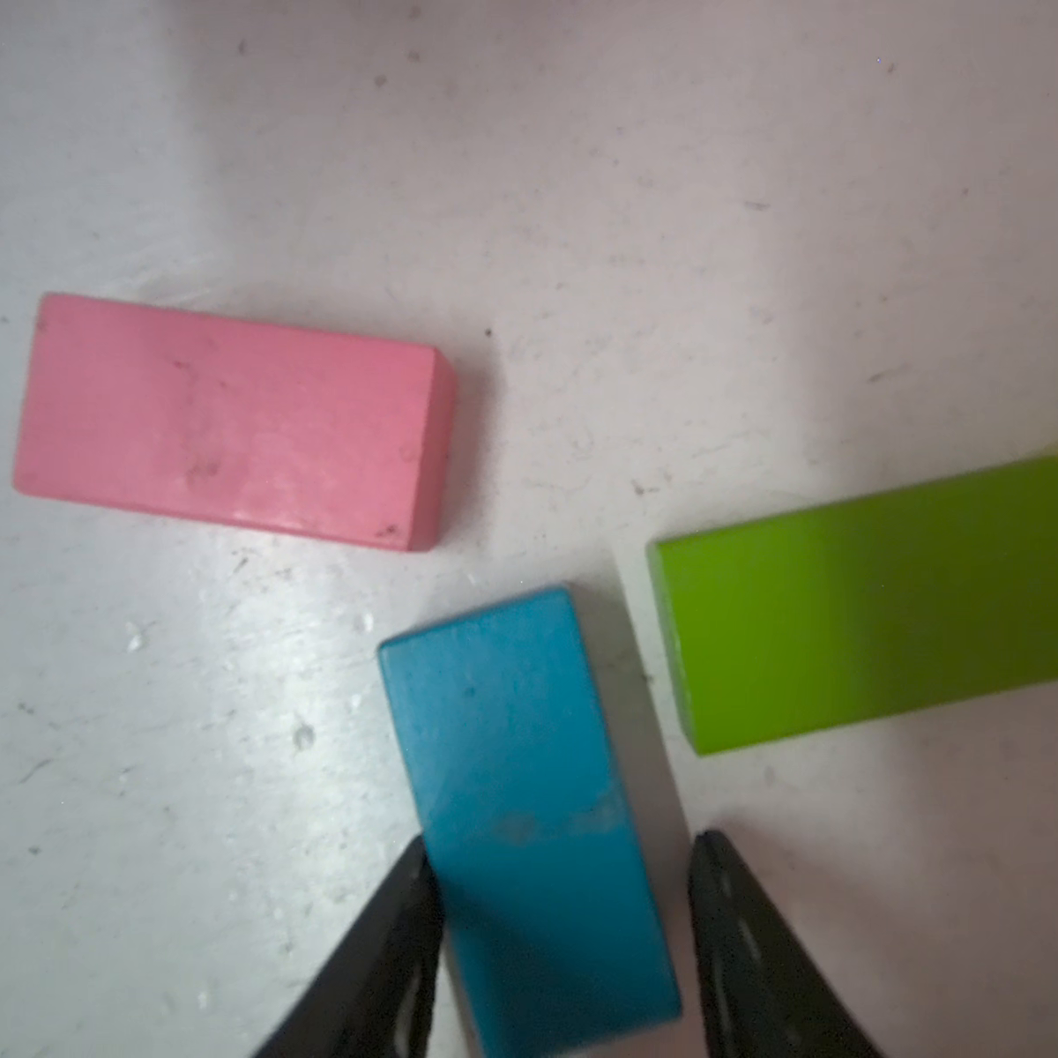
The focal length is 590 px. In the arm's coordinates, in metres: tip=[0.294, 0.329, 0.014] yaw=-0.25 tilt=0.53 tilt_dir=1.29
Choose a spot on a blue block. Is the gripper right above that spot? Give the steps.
Blue block: pixel (526, 778)
Going straight down, the gripper lands at: (579, 865)
Offset right in the image ≈ -0.007 m
Offset up in the image ≈ 0.017 m
Image right, in the arm's axes = (cos(yaw), sin(yaw)) = (cos(-0.25), sin(-0.25)) = (0.969, -0.247)
Image up, in the arm's axes = (-sin(yaw), cos(yaw)) = (0.247, 0.969)
Move = offset right × image right + offset up × image up = -0.007 × (0.969, -0.247) + 0.017 × (0.247, 0.969) = (-0.003, 0.018) m
New position = tip + move = (0.294, 0.329) + (-0.003, 0.018) = (0.291, 0.347) m
Length of the move = √((-0.003)² + 0.018²) = 0.018 m
Lined up (within 0.02 m)? 0.018 < 0.02, so yes
